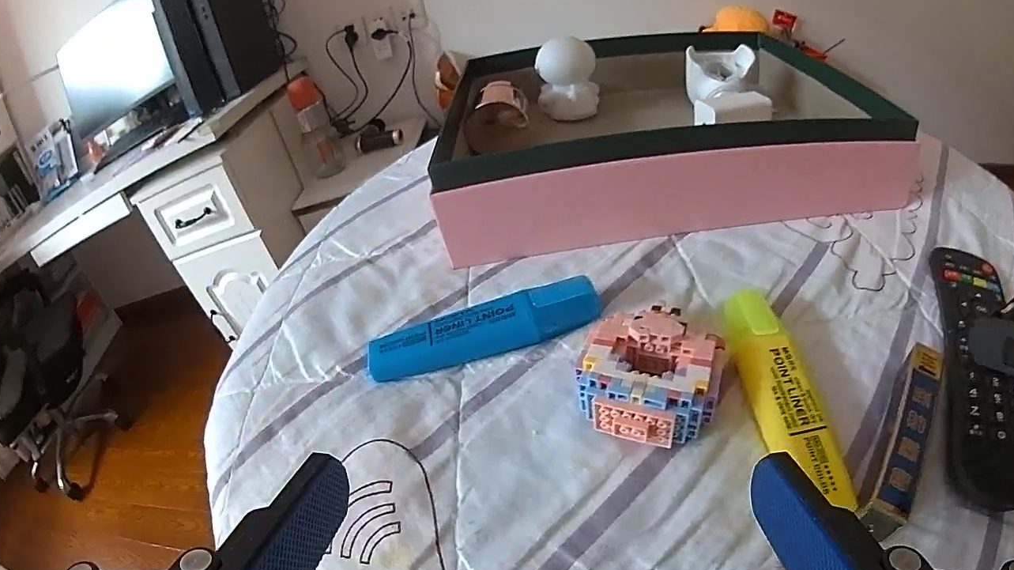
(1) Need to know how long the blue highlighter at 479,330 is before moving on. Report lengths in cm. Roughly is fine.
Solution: 10
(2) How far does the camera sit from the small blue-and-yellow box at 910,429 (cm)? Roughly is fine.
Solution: 13
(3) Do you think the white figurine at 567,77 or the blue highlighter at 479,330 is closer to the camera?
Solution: blue highlighter
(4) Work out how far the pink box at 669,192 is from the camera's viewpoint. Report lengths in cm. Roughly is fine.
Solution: 23
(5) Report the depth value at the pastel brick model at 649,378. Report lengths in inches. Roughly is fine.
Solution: 6
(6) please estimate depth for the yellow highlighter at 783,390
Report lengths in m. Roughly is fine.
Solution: 0.15
